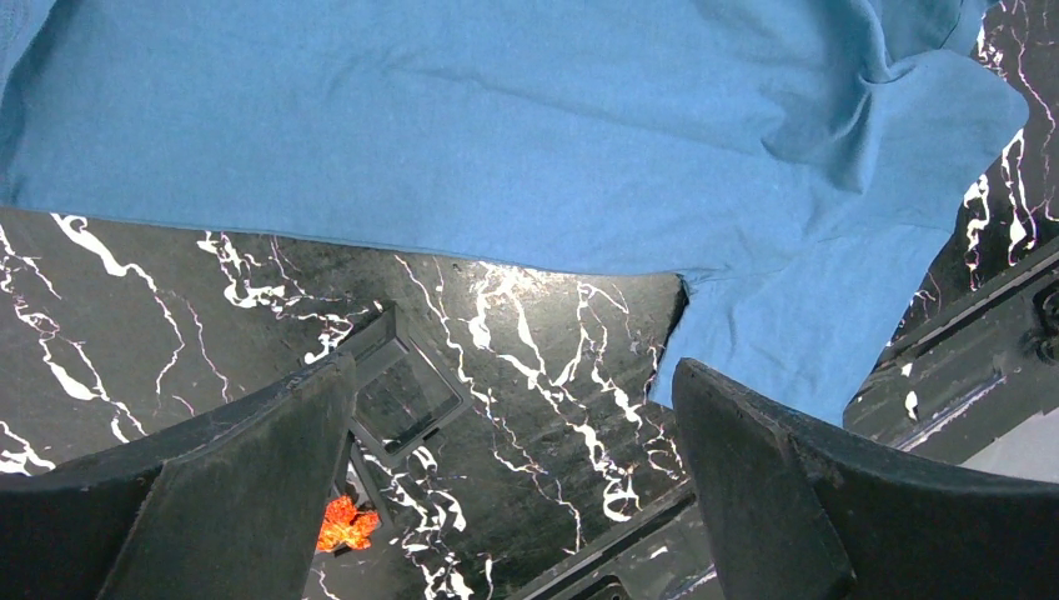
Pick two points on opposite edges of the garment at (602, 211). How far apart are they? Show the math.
Real size: about 57.6 cm
Opposite edges: (36, 211), (955, 211)
Apparent size = 955 - 36 = 919 px
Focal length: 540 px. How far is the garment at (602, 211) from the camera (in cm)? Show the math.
Depth = focal length * real size / apparent size = 540 * 57.6 / 919 = 33.8 cm
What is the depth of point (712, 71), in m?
0.327
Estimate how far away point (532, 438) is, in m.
0.363
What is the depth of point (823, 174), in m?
0.344
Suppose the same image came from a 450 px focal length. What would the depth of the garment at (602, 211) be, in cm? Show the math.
Depth = focal length * real size / apparent size = 450 * 57.6 / 919 = 28.2 cm
